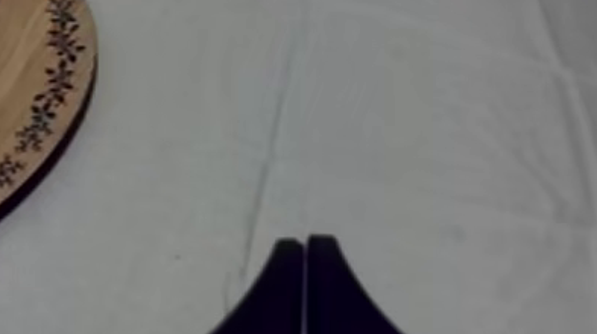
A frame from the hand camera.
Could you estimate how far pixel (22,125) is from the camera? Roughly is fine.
About 0.31 meters from the camera.
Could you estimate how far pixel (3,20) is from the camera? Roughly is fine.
About 0.36 meters from the camera.
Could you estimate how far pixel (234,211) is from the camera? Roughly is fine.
About 0.31 meters from the camera.
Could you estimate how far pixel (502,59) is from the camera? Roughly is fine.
About 0.45 meters from the camera.
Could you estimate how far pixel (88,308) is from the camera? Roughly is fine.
About 0.26 meters from the camera.
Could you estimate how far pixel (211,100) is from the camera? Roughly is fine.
About 0.36 meters from the camera.
